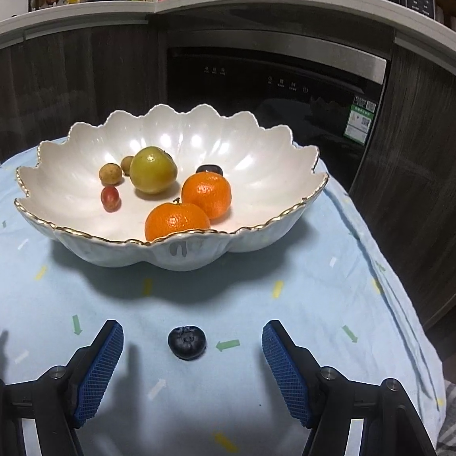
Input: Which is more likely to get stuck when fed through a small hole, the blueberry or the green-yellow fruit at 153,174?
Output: The green-yellow fruit
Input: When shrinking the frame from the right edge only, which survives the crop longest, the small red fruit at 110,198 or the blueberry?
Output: The small red fruit
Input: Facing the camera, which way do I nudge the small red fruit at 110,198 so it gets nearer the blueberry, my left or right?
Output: Left
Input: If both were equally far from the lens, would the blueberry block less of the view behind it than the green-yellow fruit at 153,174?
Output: Yes
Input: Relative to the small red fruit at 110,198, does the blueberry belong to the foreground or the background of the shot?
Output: The foreground
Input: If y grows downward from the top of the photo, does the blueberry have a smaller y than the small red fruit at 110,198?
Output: No
